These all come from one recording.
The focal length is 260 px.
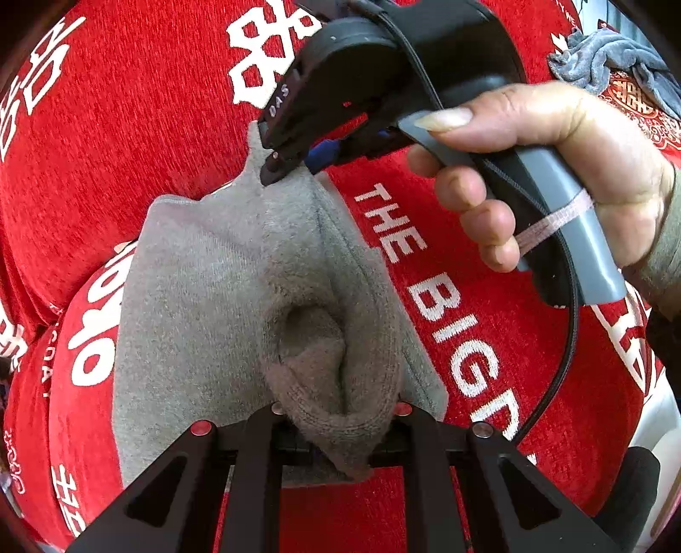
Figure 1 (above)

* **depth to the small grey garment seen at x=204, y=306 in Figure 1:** 5.6 in
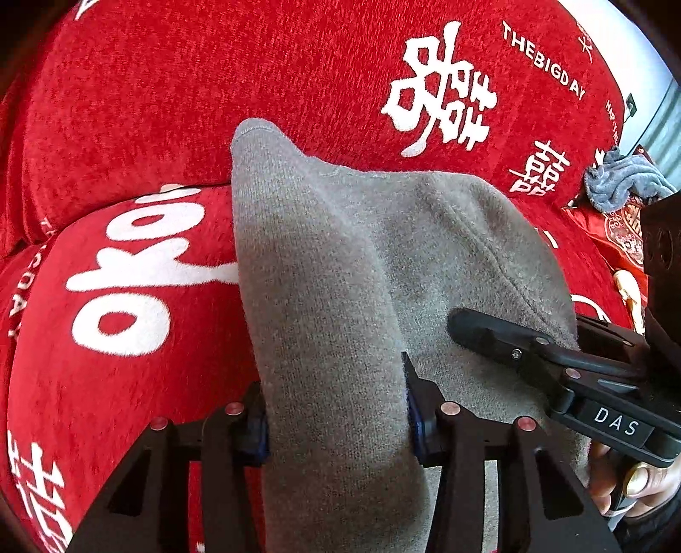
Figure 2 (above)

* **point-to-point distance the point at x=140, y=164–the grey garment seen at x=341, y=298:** 11.3 in
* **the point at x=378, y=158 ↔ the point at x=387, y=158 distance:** 0.5 in
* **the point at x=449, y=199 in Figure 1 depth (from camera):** 3.8 in
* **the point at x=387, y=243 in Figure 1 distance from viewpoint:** 8.1 in
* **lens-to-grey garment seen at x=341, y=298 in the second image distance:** 4.0 in
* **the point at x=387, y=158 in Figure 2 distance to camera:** 12.0 in
